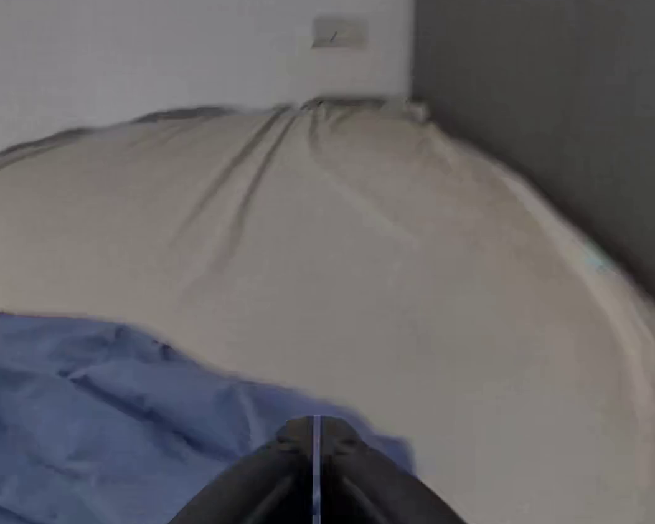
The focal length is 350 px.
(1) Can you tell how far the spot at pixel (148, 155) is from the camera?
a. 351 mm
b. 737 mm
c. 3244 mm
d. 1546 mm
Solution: b.
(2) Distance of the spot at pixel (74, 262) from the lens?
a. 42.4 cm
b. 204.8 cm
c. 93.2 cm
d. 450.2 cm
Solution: a.
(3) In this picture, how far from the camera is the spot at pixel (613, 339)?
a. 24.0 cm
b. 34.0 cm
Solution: b.
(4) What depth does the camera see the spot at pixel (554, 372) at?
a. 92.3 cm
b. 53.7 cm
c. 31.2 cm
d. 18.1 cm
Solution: c.
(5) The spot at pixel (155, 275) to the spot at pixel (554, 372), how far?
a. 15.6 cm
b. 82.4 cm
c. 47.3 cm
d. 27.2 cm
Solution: c.
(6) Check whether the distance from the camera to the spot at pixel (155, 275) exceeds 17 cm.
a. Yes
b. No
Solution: a.
